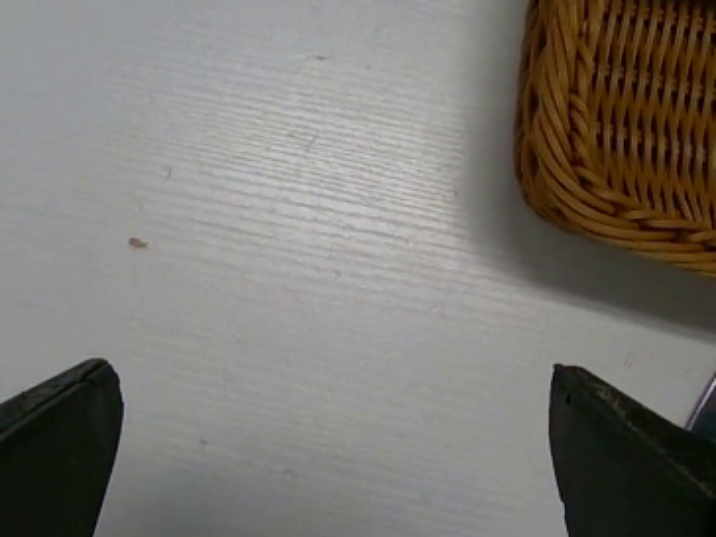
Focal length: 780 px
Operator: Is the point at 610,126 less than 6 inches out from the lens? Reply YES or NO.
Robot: NO
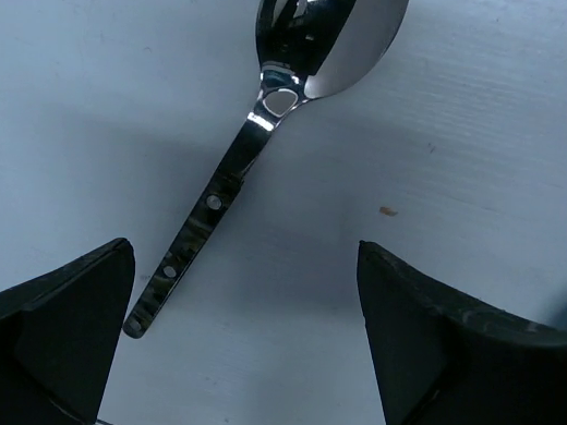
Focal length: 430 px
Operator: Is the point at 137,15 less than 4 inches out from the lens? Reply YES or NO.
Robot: NO
